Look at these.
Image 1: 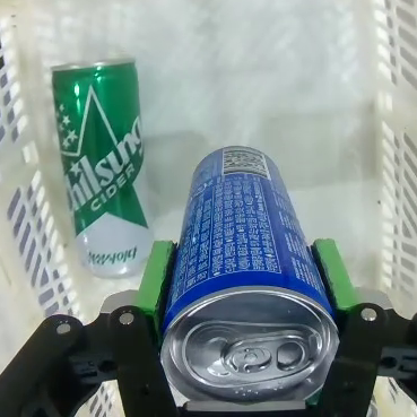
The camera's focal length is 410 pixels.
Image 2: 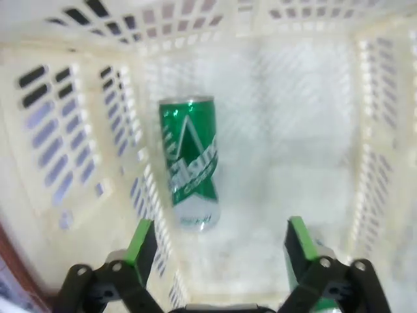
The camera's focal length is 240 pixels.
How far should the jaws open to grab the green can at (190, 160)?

Roughly 0.046 m

